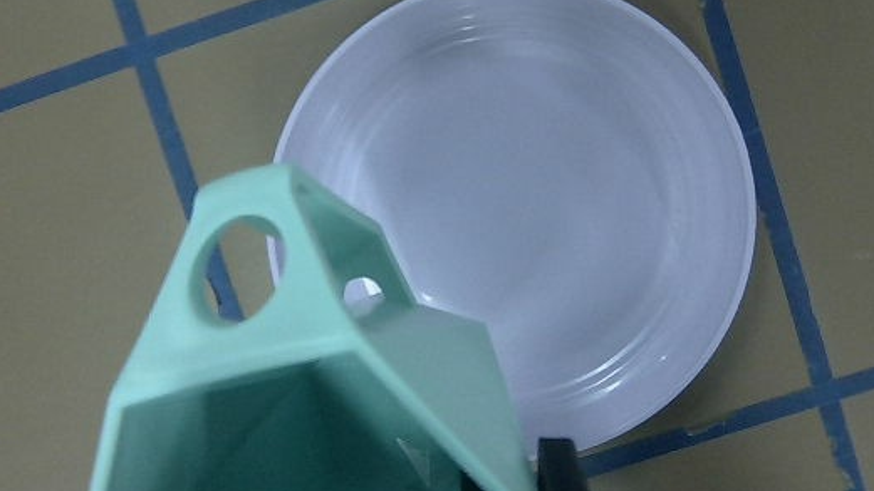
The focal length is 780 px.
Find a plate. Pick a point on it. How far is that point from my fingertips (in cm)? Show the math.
Where the fingertips would meet: pixel (517, 487), depth ≈ 16.0 cm
Plate: pixel (544, 155), depth ≈ 33.7 cm
Ahead = object depth - fingertip depth = 33.7 - 16.0 = 17.7 cm
Right of the fingertips ≈ 2.5 cm
Down from the fingertips ≈ -8.1 cm
Total distance = sqrt(ahead^2 + right^2 + down^2) = sqrt(17.7^2 + 2.5^2 + (-8.1)^2) = 19.6 cm
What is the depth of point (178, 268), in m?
0.149
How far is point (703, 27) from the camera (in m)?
0.334
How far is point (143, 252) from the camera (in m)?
0.349
